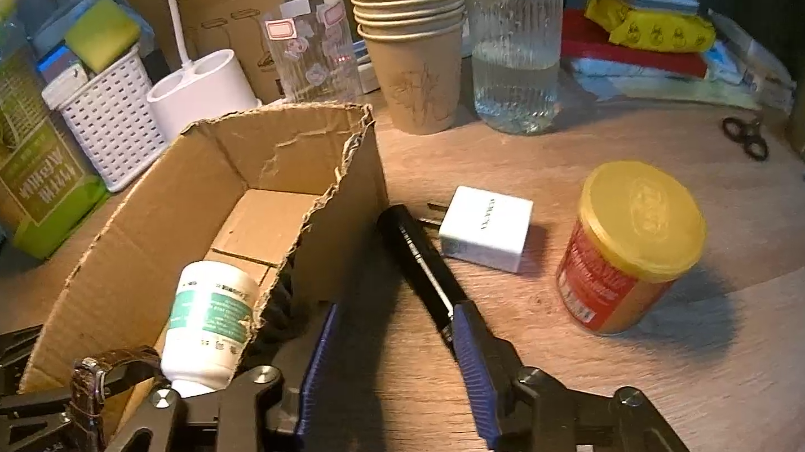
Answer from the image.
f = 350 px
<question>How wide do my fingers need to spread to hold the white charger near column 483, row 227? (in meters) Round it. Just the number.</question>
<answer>0.04</answer>
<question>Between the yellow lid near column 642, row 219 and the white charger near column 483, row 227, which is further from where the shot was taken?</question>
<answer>white charger</answer>
